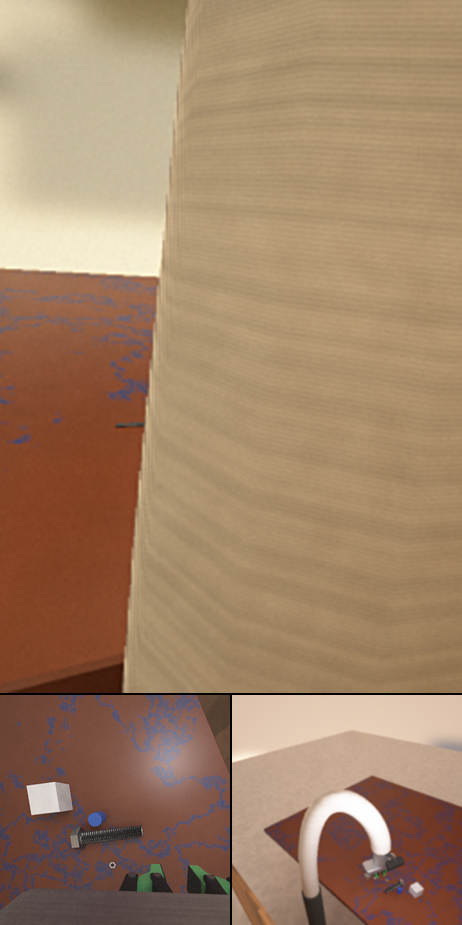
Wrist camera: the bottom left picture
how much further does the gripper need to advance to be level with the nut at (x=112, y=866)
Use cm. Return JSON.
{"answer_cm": 13.4}
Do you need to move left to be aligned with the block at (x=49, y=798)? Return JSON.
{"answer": true}
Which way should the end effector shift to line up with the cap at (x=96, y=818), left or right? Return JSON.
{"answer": "left"}
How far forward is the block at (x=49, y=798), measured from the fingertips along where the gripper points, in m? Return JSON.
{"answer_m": 0.099}
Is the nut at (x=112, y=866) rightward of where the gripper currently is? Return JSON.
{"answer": false}
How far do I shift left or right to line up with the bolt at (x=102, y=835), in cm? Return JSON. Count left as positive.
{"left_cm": 7.8}
